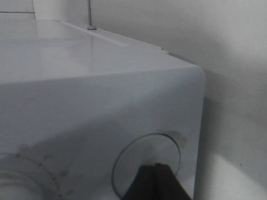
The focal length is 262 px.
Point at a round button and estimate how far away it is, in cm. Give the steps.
Position in the image: (131, 162)
Edges: (111, 176), (178, 146)
Size in the image = sqrt((178 - 111)^2 + (176 - 146)^2) = 73 px
Actual size: about 3.5 cm
Depth = focal length * actual size / size in the image = 262 * 3.5 / 73 = 12.6 cm
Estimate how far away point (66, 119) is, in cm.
9.6
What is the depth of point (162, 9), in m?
0.18
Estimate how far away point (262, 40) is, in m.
0.11
